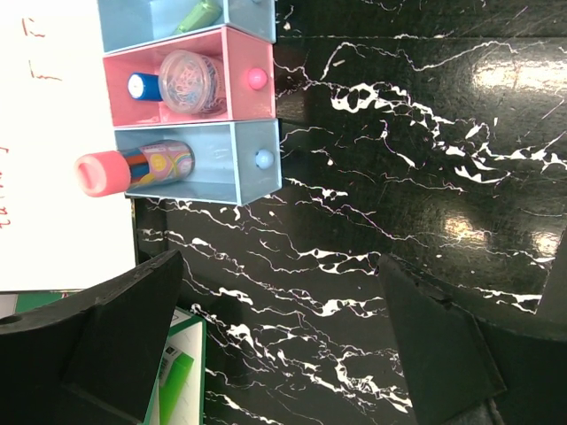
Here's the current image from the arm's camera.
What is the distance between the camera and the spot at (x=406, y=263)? Around 33 centimetres.
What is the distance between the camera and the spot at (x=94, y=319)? Around 8 centimetres.
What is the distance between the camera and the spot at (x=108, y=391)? Around 9 centimetres.
